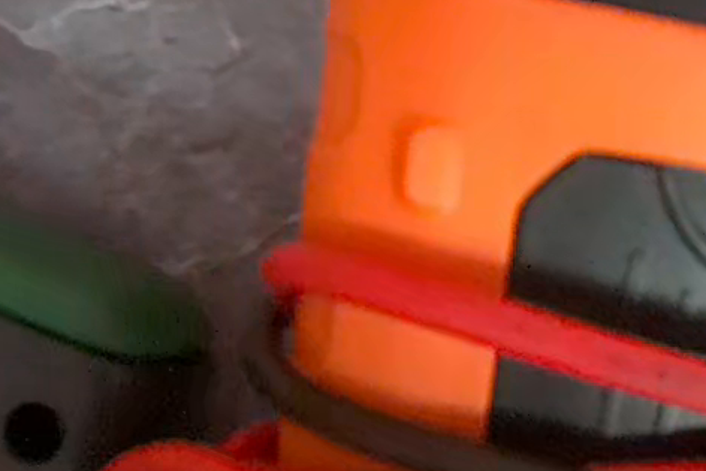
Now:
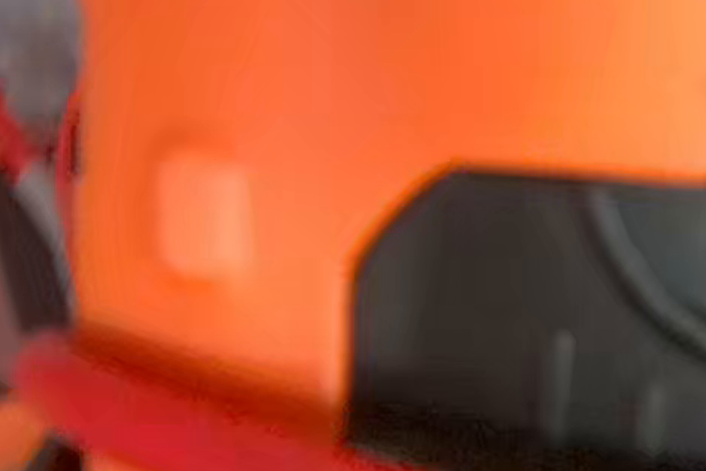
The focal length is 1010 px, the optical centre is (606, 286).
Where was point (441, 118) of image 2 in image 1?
moved
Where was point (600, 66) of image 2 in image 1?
moved
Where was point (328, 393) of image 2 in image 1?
moved
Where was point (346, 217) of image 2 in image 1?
moved
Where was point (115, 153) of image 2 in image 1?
moved
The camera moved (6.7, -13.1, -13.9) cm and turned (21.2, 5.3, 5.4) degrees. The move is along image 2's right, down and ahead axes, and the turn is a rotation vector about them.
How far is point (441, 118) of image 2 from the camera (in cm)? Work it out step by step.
Same point in image 1: it moved, so can't triangulate
Estimated depth ≈ 5.0 cm
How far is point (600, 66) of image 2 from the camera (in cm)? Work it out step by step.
Same point in image 1: it moved, so can't triangulate
Estimated depth ≈ 5.0 cm
